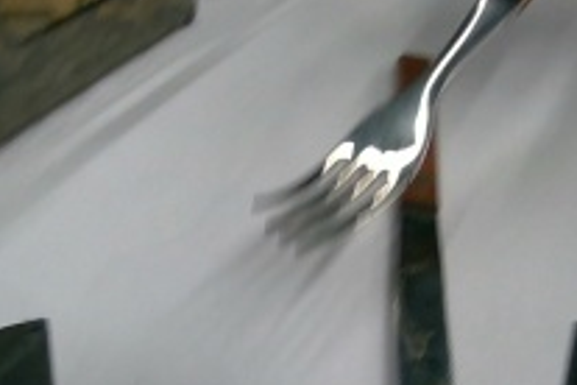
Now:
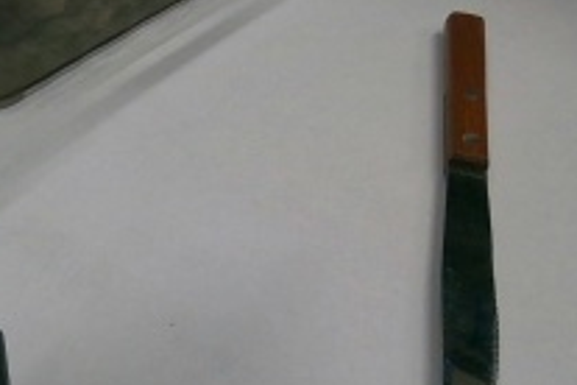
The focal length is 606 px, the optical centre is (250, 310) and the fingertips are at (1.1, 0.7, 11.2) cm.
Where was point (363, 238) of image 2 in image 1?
[320, 286]
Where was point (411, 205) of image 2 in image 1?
[365, 249]
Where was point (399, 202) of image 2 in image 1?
[354, 247]
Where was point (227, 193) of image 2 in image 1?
[187, 248]
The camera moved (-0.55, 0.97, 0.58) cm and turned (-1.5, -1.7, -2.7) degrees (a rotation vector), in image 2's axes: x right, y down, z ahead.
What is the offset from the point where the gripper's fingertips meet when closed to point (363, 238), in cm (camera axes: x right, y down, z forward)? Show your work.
In image 1: (320, 286)
Lens distortion: small
Corrected for the turn = (320, 286) rotated by (1.5, 1.7, 2.7) degrees = (340, 274)
Shift in y = 274 − 238 = 36 px
Pixels from centre = 274 − 310 = -36 px
Depth = (focal length × move down − pixels from centre × move ahead) / shift = (606 × 0.97 − (-36) × 0.58) / 36 = (587.82 − (-20.88)) / 36 = 608.7 / 36 = 16.9 cm
Right of the camera = (x − centre x) × depth / focal length = (363 − 250) × 16.9 / 606 = 3.2 cm
Down from the camera = (y − centre y) × depth / focal length = (238 − 310) × 16.9 / 606 = -2.0 cm
From the fingertips = (right, down, depth) − fingertips = (3.2, -2.0, 16.9) − (1.1, 0.7, 11.2) = (2.1, -2.7, 5.7) cm
Between the fingers? no
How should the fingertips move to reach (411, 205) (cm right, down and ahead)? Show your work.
In image 1: (365, 249)
Lens distortion: small
Corrected for the turn = (365, 249) rotated by (1.5, 1.7, 2.7) degrees = (387, 238)
Shift in y = 238 − 205 = 33 px
Pixels from centre = 238 − 310 = -72 px
Depth = (focal length × move down − pixels from centre × move ahead) / shift = (606 × 0.97 − (-72) × 0.58) / 33 = (587.82 − (-41.76)) / 33 = 629.58 / 33 = 19.1 cm
Right of the camera = (x − centre x) × depth / focal length = (411 − 250) × 19.1 / 606 = 5.1 cm
Down from the camera = (y − centre y) × depth / focal length = (205 − 310) × 19.1 / 606 = -3.3 cm
From the fingertips = (right, down, depth) − fingertips = (5.1, -3.3, 19.1) − (1.1, 0.7, 11.2) = (4.0, -4.0, 7.9) cm
Between the fingers? no
